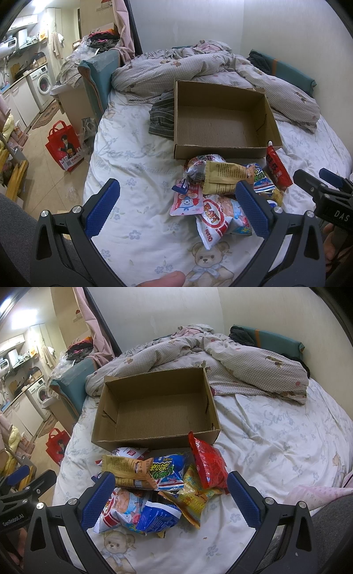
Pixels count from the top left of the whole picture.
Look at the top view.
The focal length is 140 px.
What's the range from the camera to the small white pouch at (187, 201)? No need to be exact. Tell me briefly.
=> About 231 mm from the camera.
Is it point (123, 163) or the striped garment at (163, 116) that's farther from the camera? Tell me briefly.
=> It would be the striped garment at (163, 116).
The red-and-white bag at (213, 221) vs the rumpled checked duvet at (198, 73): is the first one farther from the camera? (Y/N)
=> N
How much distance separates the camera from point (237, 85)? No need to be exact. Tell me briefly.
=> About 590 mm from the camera.
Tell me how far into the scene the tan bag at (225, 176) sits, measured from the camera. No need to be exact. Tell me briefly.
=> About 222 mm.
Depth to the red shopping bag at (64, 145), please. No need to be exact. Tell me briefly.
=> 711 mm from the camera.
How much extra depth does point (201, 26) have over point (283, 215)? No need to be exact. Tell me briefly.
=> Approximately 1138 mm.
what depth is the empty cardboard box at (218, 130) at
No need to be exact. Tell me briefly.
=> Close to 391 mm.
